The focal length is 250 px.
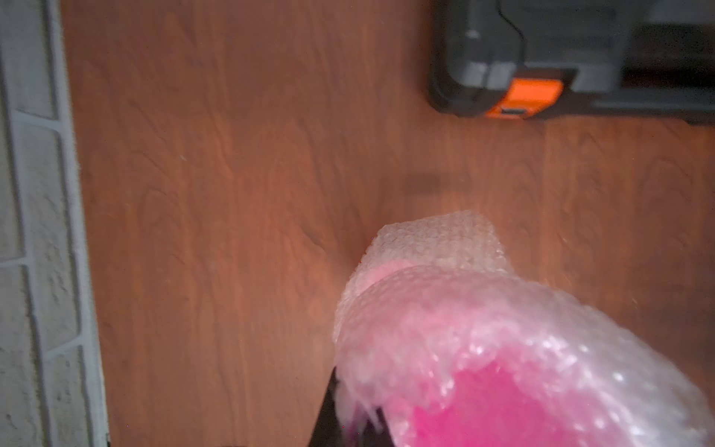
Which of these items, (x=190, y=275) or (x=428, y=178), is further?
(x=190, y=275)

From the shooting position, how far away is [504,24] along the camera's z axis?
177 millimetres

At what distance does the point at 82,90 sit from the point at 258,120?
211mm

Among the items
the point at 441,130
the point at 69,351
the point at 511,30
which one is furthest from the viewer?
the point at 69,351

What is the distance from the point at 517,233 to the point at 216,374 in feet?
1.241

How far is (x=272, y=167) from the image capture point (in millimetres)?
277

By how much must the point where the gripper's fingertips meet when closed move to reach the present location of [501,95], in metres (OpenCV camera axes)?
(0.116, -0.147, 0.100)

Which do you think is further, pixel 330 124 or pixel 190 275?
pixel 190 275

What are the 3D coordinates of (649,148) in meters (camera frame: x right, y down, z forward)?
(0.295, -0.075, 0.249)

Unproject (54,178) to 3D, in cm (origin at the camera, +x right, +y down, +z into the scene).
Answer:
(-36.5, -5.8, 30.6)

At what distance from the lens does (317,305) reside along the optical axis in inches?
11.30

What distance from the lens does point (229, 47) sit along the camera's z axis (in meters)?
0.269

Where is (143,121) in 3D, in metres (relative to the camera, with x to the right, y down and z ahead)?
(-0.236, -0.114, 0.283)

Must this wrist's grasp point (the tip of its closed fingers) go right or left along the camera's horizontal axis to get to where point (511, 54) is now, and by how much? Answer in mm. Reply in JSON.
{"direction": "right", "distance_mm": 113}

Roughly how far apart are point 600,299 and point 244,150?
1.349ft

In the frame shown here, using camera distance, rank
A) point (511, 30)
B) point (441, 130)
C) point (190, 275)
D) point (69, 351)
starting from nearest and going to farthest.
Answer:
1. point (511, 30)
2. point (441, 130)
3. point (190, 275)
4. point (69, 351)

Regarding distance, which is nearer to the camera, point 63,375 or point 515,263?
point 515,263

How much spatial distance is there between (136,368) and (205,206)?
0.217m

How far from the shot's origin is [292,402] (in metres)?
0.301

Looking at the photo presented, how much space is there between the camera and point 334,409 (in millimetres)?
71

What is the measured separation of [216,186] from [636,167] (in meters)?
0.440

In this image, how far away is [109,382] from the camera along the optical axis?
319mm

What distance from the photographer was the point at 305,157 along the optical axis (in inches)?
10.76

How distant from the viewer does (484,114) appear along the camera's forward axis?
0.761ft

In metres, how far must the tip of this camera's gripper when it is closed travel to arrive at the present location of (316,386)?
0.241

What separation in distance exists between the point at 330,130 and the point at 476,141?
0.153m

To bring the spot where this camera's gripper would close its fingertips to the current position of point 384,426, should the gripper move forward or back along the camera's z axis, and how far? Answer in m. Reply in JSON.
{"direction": "back", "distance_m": 0.030}
